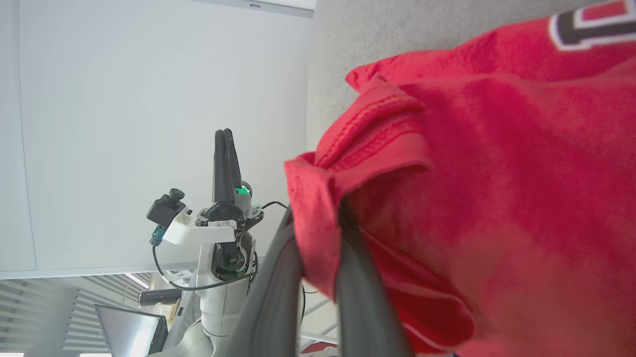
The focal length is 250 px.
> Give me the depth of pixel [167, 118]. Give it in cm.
71.1 centimeters.
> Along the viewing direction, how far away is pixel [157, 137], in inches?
Maybe 28.0 inches.
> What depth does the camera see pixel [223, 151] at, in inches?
Pixel [223, 151] sits about 11.6 inches away.
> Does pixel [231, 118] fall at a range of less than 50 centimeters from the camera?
No.
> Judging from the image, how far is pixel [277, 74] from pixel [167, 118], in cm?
The distance is about 35.7 centimeters.
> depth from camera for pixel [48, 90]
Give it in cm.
The depth is 61.7 centimeters.
